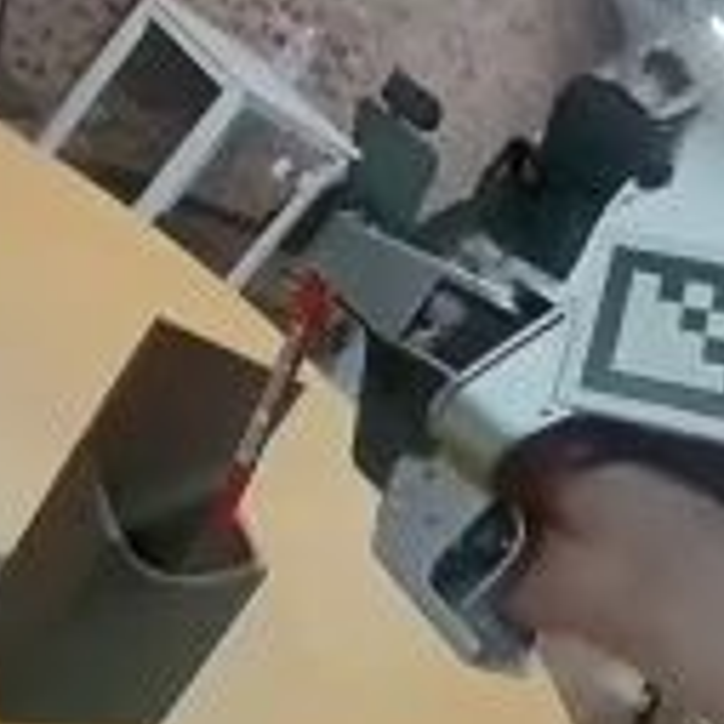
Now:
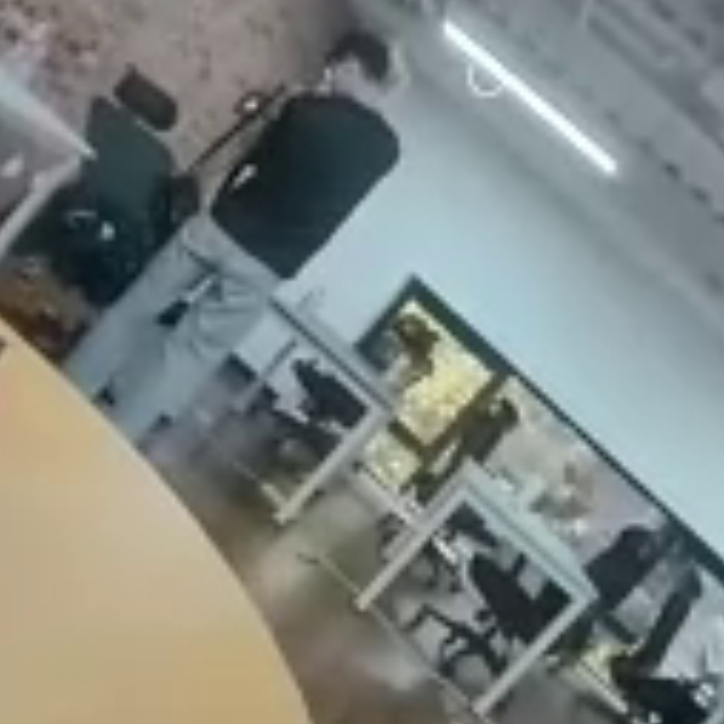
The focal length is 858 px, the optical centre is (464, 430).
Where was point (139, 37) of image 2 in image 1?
[403, 38]
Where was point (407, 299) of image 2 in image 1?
hidden
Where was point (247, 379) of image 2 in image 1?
hidden
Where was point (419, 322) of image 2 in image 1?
hidden
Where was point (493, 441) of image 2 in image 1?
out of view
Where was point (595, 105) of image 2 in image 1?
out of view
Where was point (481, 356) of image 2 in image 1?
out of view
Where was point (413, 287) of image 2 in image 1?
hidden
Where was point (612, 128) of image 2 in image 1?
out of view
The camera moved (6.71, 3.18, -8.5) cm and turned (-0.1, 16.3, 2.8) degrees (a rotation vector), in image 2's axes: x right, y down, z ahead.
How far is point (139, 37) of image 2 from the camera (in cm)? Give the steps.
Same point in image 1: (403, 38)
Lens distortion: too large to triangulate
Depth by eye: about 327.8 cm
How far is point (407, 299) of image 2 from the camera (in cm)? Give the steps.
Same point in image 1: hidden, so can't triangulate
Depth by eye: about 437.4 cm
